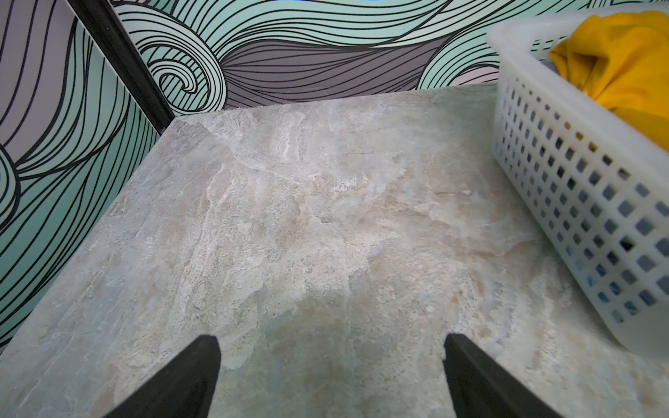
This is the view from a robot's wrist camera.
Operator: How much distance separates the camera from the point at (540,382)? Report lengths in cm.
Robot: 13.2
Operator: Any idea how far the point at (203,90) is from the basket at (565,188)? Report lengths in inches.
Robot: 19.0
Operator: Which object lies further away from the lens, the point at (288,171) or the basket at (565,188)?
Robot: point at (288,171)
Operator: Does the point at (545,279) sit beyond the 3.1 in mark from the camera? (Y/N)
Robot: Y
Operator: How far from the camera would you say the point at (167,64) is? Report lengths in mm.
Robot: 376
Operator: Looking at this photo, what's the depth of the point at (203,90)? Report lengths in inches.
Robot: 15.8
